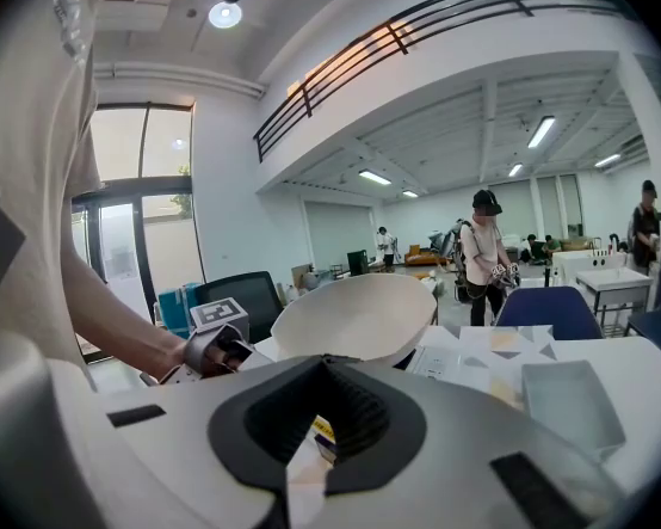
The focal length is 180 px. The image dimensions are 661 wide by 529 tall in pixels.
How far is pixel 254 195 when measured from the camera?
133.41 inches

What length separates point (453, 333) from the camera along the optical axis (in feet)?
1.579

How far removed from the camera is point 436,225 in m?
5.375

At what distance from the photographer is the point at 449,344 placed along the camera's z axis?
1.445 ft

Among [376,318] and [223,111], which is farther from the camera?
[223,111]

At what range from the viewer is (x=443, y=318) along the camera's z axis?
8.484ft

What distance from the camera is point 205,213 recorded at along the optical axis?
2.730m

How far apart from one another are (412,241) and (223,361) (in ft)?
21.381

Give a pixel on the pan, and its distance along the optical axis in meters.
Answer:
(357, 317), 0.427 meters

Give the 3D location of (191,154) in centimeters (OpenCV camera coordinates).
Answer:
(-259.3, -208.6, 253.3)

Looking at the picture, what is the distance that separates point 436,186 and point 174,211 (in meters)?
7.011

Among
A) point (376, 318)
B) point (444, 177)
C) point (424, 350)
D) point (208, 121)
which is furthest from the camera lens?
point (444, 177)

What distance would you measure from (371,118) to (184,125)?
3672 millimetres

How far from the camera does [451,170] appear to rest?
4.070 meters

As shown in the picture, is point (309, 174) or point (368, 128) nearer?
point (368, 128)

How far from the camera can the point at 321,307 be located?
0.443 meters

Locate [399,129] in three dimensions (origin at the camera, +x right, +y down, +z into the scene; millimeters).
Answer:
(1103, -2127, 2372)

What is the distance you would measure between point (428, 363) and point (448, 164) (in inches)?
203.06
